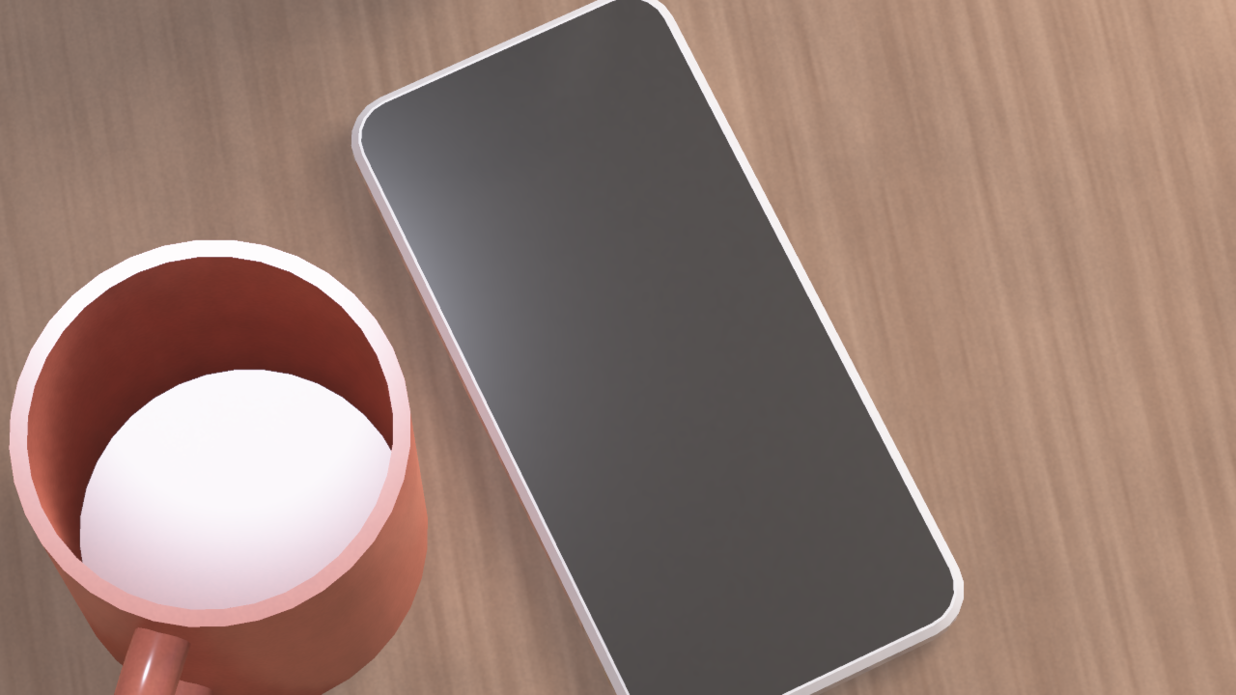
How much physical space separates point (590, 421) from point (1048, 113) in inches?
4.39

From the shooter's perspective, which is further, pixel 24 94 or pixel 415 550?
pixel 24 94

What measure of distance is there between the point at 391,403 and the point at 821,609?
10.5 centimetres

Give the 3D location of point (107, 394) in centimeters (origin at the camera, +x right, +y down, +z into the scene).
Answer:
(-9.4, 0.9, 70.7)

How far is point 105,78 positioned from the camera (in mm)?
754

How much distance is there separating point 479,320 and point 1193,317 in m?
0.138

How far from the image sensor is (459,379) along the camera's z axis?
29.02 inches

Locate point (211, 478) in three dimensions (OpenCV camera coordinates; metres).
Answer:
(-0.077, 0.025, 0.727)

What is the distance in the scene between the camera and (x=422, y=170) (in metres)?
0.740

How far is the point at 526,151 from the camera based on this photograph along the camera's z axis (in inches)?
29.20

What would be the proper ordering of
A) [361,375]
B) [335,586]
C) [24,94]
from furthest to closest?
[24,94]
[361,375]
[335,586]

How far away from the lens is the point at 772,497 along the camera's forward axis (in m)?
0.723

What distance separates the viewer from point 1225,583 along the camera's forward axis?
2.386 feet

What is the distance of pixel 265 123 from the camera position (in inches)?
29.59

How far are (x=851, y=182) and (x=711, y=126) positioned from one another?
0.099 feet

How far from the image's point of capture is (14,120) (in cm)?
75.1

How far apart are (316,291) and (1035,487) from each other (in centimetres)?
15.3

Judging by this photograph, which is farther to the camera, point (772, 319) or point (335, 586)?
point (772, 319)

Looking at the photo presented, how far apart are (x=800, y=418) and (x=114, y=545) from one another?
13.2 cm

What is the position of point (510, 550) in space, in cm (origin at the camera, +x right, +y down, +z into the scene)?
(-2.0, 3.9, 72.8)

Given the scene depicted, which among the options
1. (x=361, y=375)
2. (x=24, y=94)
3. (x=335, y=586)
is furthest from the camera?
(x=24, y=94)

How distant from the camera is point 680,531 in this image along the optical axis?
72.1 centimetres

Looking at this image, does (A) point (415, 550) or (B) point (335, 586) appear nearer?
(B) point (335, 586)
